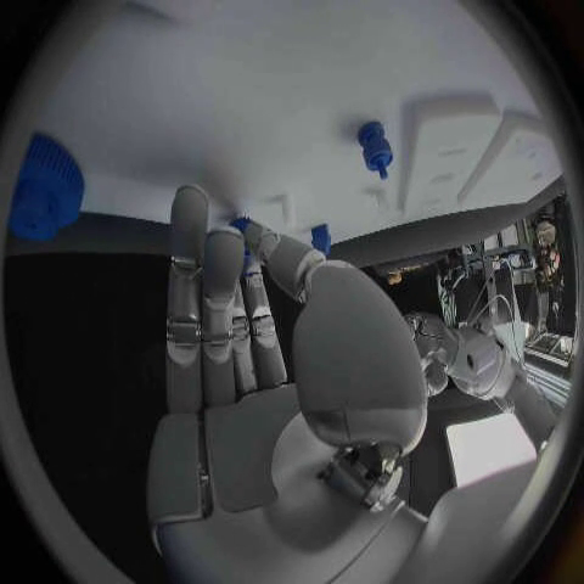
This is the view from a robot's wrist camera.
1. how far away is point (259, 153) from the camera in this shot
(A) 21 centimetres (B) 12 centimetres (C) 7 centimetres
C
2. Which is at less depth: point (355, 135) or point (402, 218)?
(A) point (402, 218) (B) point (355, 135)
B
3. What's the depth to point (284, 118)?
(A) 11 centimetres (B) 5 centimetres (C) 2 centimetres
B
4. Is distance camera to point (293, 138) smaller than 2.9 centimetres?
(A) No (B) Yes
A
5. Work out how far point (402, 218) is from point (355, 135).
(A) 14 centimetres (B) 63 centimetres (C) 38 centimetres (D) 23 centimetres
A
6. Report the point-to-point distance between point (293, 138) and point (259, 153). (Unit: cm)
2 centimetres
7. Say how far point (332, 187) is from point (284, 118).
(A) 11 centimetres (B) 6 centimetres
B
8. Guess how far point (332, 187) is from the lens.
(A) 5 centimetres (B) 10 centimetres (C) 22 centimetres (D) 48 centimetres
B
